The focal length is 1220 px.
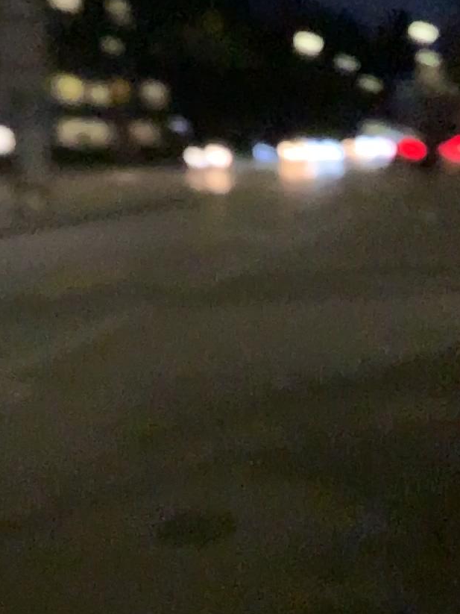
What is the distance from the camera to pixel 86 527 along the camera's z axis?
4292 millimetres

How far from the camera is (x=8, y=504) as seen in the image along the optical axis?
4566mm

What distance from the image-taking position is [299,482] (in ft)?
16.0

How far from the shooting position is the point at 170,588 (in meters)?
3.72
